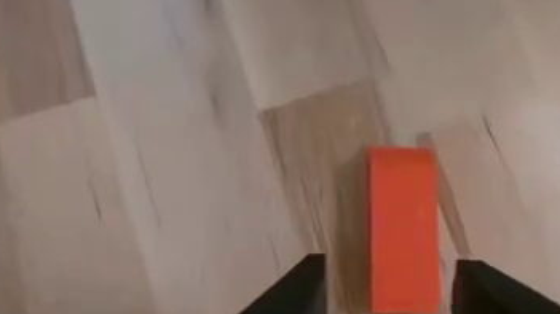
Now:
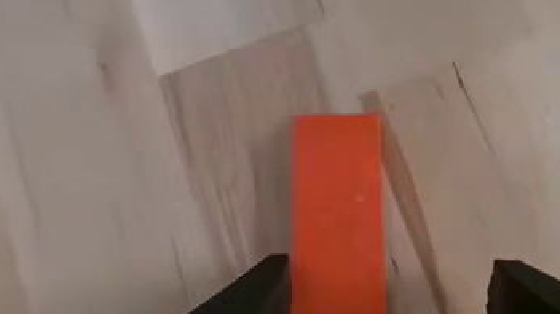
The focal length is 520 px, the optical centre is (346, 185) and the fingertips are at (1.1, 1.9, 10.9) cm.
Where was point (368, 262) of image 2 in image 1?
[427, 258]
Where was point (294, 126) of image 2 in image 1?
[368, 155]
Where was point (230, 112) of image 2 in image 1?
[317, 141]
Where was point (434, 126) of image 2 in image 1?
[470, 160]
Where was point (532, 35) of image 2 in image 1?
[536, 96]
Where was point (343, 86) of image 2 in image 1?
[403, 126]
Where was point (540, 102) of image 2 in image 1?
[544, 146]
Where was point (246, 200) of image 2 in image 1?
[330, 209]
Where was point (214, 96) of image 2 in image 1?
[304, 128]
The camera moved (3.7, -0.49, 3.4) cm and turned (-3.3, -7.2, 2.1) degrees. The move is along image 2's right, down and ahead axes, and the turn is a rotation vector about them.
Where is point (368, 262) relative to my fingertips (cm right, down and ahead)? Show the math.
In image 1: (427, 258)
Lens distortion: small
Without the rotation = (427, 258) rotated by (3.3, 7.2, -2.1) degrees = (497, 225)
Parallax in x = 497 - 368 = 129 px
Pixels from centre = 497 - 346 = 151 px
Depth = (focal length * move right - pixels from centre * move ahead) / parallax = (520 * 3.7 - 151 * 3.4) / 129 = (1924 - 513.4) / 129 = 1410.6 / 129 = 10.9 cm
Right of the camera = (x - centre x) * depth / focal length = (368 - 346) * 10.9 / 520 = 0.5 cm
Down from the camera = (y - centre y) * depth / focal length = (262 - 185) * 10.9 / 520 = 1.6 cm
Offset = (right, down, depth) - fingertips = (0.5, 1.6, 10.9) - (1.1, 1.9, 10.9) = (-0.6, -0.3, 0.0) cm
Between the fingers? yes
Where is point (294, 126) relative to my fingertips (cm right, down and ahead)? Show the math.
In image 1: (368, 155)
Lens distortion: small
Without the rotation = (368, 155) rotated by (3.3, 7.2, -2.1) degrees = (433, 122)
Parallax in x = 433 - 294 = 139 px
Pixels from centre = 433 - 346 = 87 px
Depth = (focal length * move right - pixels from centre * move ahead) / parallax = (520 * 3.7 - 87 * 3.4) / 139 = (1924 - 295.8) / 139 = 1628.2 / 139 = 11.7 cm
Right of the camera = (x - centre x) * depth / focal length = (294 - 346) * 11.7 / 520 = -1.2 cm
Down from the camera = (y - centre y) * depth / focal length = (126 - 185) * 11.7 / 520 = -1.3 cm
Offset = (right, down, depth) - fingertips = (-1.2, -1.3, 11.7) - (1.1, 1.9, 10.9) = (-2.3, -3.2, 0.8) cm
Between the fingers? no
